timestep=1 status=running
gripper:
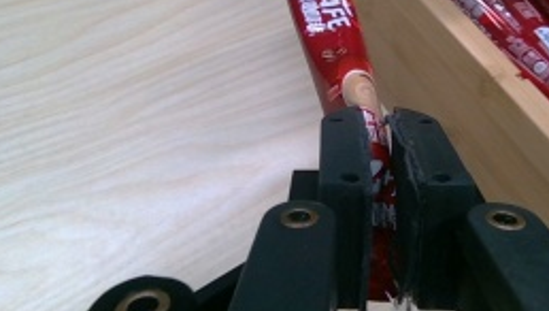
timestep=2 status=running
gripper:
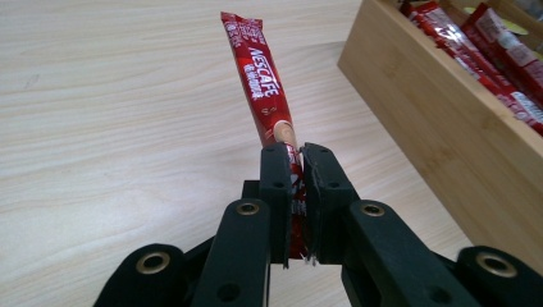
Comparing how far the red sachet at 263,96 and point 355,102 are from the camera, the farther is point 355,102.
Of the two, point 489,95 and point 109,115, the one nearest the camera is point 489,95.
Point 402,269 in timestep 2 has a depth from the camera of 0.05 meters.
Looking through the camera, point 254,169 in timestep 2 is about 0.20 meters away.
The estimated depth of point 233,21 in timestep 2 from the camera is 0.16 meters.
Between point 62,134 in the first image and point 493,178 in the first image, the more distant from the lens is point 62,134 in the first image.
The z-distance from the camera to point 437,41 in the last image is 0.21 meters.
